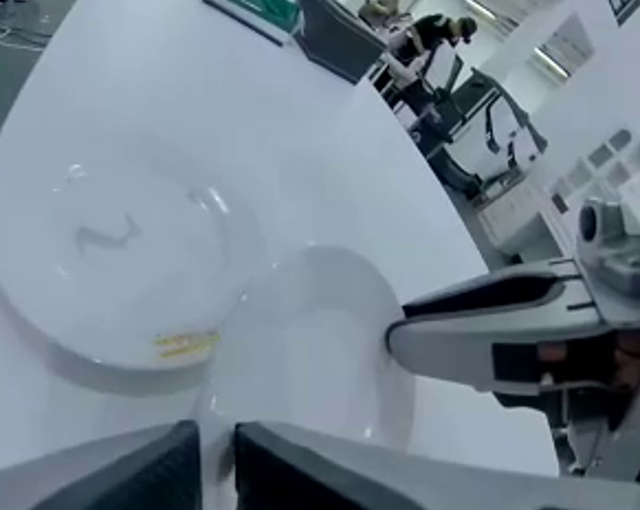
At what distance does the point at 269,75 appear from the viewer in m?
0.410

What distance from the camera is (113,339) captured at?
11.7 centimetres

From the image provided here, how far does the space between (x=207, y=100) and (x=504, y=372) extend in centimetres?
30.6

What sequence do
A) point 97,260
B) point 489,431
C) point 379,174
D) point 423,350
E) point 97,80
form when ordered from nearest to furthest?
1. point 97,260
2. point 423,350
3. point 97,80
4. point 489,431
5. point 379,174

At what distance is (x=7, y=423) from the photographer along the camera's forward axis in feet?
0.257

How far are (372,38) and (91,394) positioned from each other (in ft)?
2.180

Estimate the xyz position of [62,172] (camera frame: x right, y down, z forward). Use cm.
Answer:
(-13.4, -4.7, 13.9)

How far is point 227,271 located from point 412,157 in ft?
1.611

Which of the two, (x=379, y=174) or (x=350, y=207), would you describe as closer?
(x=350, y=207)

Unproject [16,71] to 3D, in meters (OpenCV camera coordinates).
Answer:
(-1.259, -0.856, 0.943)

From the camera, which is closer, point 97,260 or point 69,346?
point 69,346

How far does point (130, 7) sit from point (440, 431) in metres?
0.561

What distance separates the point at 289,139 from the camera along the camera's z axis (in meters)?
0.337

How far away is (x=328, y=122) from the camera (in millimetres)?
435

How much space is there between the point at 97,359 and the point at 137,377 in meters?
0.022

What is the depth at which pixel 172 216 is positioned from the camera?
6.96 inches

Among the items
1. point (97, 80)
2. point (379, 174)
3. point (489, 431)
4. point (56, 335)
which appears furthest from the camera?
point (379, 174)

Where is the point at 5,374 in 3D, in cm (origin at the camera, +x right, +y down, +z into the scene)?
(-11.9, 4.8, 8.6)

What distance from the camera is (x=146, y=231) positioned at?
0.159m

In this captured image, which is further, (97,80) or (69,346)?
(97,80)

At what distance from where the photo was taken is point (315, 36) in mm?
543

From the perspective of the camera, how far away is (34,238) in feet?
0.366

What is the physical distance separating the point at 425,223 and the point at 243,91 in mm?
281
